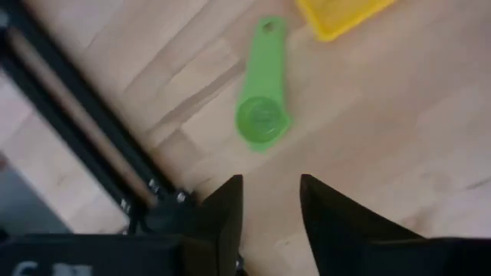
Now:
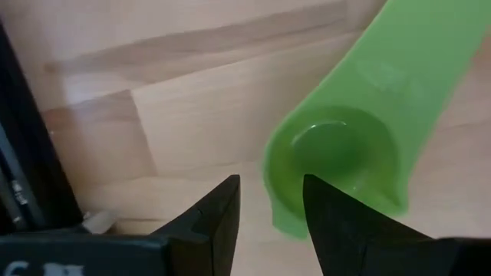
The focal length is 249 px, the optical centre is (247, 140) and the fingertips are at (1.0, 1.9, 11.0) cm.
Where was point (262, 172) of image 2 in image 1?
[240, 135]
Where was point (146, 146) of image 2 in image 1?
[194, 147]
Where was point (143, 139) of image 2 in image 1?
[192, 145]
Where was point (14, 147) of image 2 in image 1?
[144, 169]
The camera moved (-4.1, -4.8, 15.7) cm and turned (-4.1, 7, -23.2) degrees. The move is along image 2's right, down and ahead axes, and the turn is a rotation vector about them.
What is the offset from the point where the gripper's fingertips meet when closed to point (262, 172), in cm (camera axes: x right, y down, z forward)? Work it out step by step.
In image 1: (240, 135)
Lens distortion: small
Without the rotation = (240, 135) rotated by (4.1, -7, 23.2) degrees = (216, 109)
Parallax in y = 109 - 172 = -63 px
Pixels from centre = 109 - 140 = -31 px
Depth = (focal length * move down - pixels from centre * move ahead) / parallax = (249 * (-4.8) - (-31) * 15.7) / (-63) = (-1195.2 - (-486.7)) / (-63) = -708.5 / (-63) = 11.2 cm
Right of the camera = (x - centre x) * depth / focal length = (262 - 247) * 11.2 / 249 = 0.7 cm
Down from the camera = (y - centre y) * depth / focal length = (172 - 140) * 11.2 / 249 = 1.4 cm
From the fingertips = (right, down, depth) - fingertips = (0.7, 1.4, 11.2) - (1.0, 1.9, 11.0) = (-0.3, -0.5, 0.2) cm
Would closing now pinch that exact spot? yes
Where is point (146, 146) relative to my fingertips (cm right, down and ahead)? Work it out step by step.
In image 1: (194, 147)
Lens distortion: small
Without the rotation = (194, 147) rotated by (4.1, -7, 23.2) degrees = (167, 101)
Parallax in y = 101 - 146 = -45 px
Pixels from centre = 101 - 140 = -39 px
Depth = (focal length * move down - pixels from centre * move ahead) / parallax = (249 * (-4.8) - (-39) * 15.7) / (-45) = (-1195.2 - (-612.3)) / (-45) = -582.9 / (-45) = 13.0 cm
Right of the camera = (x - centre x) * depth / focal length = (146 - 247) * 13.0 / 249 = -5.3 cm
Down from the camera = (y - centre y) * depth / focal length = (146 - 140) * 13.0 / 249 = 0.3 cm
From the fingertips = (right, down, depth) - fingertips = (-5.3, 0.3, 13.0) - (1.0, 1.9, 11.0) = (-6.3, -1.6, 2.0) cm
Would closing now pinch that exact spot? no
